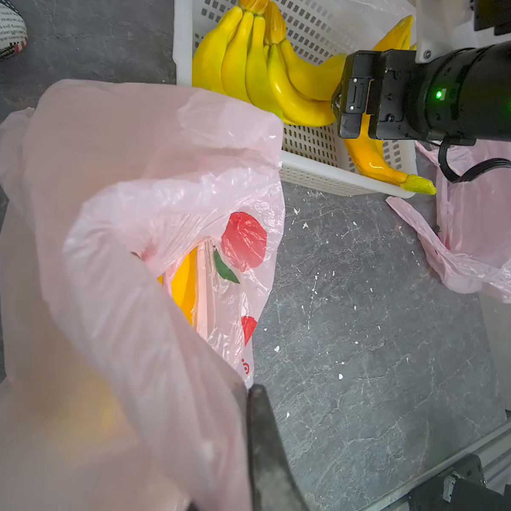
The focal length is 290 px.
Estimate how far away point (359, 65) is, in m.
0.25
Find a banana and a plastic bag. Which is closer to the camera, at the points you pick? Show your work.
Banana: at (306, 112), depth ≈ 39.0 cm
Plastic bag: at (500, 251), depth ≈ 51.0 cm
Depths: 39.0 < 51.0
Closer to the camera: banana
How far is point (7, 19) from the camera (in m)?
0.25
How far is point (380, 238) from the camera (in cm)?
50.7
